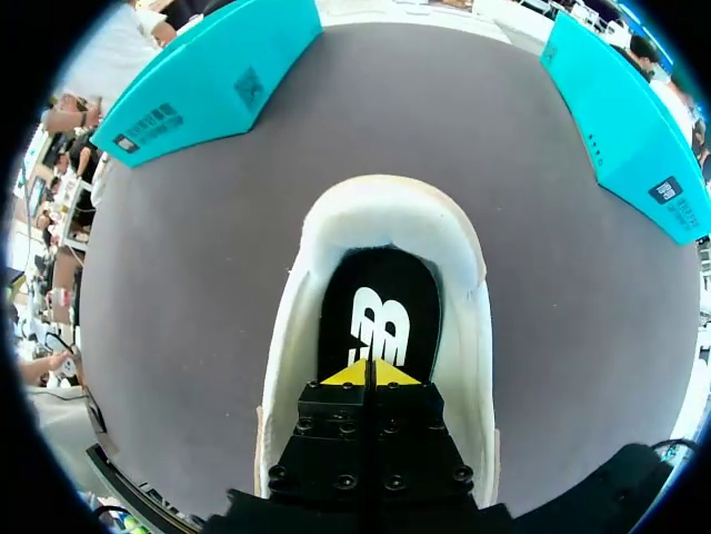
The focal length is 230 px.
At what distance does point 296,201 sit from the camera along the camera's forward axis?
0.595 feet

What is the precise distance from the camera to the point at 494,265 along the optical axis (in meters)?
0.160

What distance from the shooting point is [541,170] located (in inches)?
6.64

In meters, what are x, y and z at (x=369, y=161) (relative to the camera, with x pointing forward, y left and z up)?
(0.182, 0.002, 0.094)

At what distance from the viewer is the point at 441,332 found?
0.364ft

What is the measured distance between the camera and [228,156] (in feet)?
0.659

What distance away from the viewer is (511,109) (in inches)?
7.20

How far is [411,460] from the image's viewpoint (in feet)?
0.167

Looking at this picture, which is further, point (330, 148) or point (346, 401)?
point (330, 148)

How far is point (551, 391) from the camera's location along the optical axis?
5.42 inches

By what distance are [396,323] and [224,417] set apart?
0.192 meters

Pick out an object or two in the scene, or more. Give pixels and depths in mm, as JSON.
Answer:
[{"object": "black insole", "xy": [376, 295], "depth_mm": 111}]

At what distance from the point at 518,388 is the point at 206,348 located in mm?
271

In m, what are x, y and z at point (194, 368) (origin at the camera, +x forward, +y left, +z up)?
(0.166, 0.173, -0.093)

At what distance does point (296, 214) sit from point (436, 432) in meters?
0.175

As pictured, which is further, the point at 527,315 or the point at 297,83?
the point at 297,83

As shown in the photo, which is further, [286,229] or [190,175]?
[190,175]

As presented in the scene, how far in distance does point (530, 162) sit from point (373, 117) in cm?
16.0
